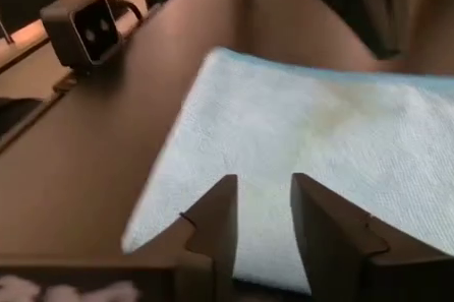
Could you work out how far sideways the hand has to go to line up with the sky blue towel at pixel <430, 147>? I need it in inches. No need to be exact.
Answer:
right by 4 inches
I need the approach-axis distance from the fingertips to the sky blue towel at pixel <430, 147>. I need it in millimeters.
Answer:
72 millimeters
